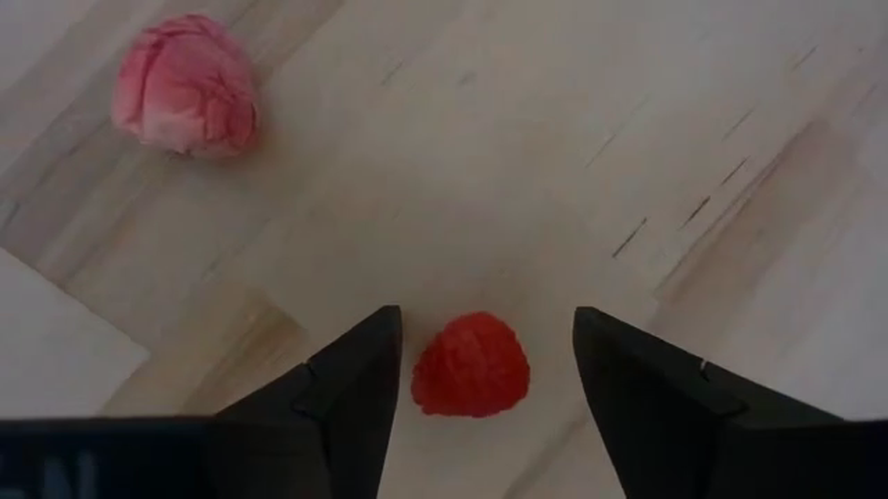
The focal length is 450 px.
how wide the red raspberry seen at (x=472, y=363) is?

0.028 meters

Which object has the greater depth, the red raspberry seen at (x=472, y=363) or the pale pink berry seen at (x=186, y=101)?

the red raspberry

How distant is the red raspberry seen at (x=472, y=363) from the pale pink berry seen at (x=186, y=101)?

0.079 meters

